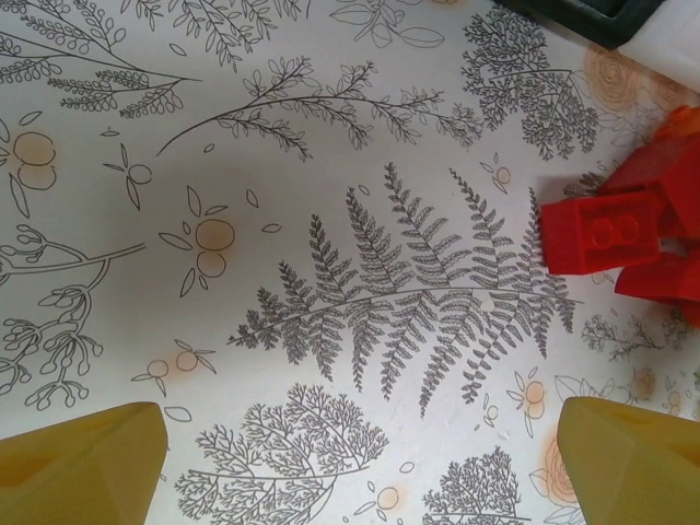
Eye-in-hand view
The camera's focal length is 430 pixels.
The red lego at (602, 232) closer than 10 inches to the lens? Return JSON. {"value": true}
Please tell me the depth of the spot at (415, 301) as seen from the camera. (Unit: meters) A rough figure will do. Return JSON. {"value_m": 0.17}
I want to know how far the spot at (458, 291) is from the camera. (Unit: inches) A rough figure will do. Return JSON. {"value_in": 7}
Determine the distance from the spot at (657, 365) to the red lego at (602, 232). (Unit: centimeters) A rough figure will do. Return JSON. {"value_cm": 10}
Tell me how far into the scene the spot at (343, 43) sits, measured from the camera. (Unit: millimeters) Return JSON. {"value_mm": 163}
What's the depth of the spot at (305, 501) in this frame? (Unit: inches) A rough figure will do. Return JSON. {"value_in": 6}
